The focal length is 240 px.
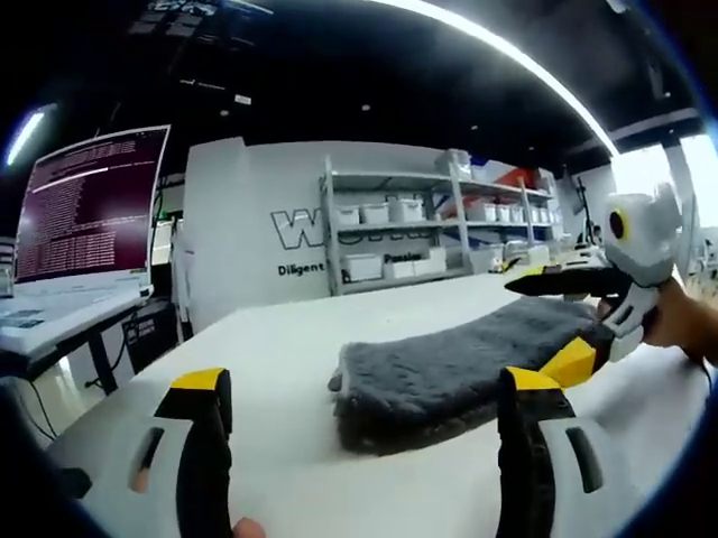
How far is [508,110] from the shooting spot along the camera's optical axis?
7.363 feet

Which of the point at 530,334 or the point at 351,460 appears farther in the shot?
the point at 530,334

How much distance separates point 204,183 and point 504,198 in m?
4.545

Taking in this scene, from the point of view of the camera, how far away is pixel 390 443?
0.462ft

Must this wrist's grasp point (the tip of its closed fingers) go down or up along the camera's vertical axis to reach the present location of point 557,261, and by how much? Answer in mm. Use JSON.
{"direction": "up", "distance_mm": 87}

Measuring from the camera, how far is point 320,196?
2.762 m

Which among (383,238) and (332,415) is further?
(383,238)

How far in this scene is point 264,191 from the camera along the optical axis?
2.538 metres

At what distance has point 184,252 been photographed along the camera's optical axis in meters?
1.947

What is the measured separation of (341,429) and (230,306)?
8.624ft

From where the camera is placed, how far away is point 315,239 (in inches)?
107.49

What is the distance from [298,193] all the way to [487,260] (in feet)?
7.701

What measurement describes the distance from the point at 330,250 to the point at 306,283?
1.519ft

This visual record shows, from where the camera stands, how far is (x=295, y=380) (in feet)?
0.888

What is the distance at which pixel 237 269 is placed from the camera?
2.396 metres

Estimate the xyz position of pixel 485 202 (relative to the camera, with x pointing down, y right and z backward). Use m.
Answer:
(-1.105, 2.040, -3.488)

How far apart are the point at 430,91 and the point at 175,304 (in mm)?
3511

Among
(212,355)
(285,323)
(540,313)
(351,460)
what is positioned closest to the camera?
(351,460)

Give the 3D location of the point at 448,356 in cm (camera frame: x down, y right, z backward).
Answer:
(9.0, 8.6, -21.9)

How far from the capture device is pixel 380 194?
2.982 meters

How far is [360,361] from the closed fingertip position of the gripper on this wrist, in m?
0.118

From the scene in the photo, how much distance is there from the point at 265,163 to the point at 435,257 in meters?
2.356

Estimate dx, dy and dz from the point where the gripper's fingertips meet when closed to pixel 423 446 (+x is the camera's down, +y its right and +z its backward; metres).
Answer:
(0.077, 0.046, -0.006)

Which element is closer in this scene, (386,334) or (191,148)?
(386,334)

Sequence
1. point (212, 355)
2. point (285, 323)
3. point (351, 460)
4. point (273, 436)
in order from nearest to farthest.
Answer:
point (351, 460), point (273, 436), point (212, 355), point (285, 323)

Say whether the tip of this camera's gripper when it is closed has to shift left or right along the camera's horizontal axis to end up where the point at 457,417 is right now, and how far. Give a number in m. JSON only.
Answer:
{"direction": "right", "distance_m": 0.073}

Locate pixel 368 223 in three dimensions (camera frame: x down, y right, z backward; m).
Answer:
(-0.455, 0.056, -2.384)
